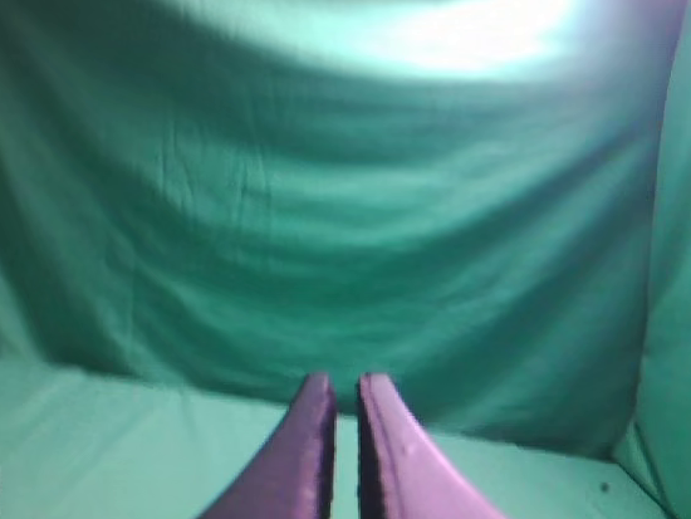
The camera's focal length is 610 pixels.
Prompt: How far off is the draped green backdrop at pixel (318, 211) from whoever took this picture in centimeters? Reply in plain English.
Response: Maybe 58.9 centimeters.

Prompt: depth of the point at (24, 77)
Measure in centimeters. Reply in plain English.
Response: 59.5 centimeters, roughly.

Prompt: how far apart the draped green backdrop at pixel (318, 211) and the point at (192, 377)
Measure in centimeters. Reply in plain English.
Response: They're about 23.9 centimeters apart.

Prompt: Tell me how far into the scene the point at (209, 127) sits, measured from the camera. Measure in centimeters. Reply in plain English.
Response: Estimated at 57.6 centimeters.

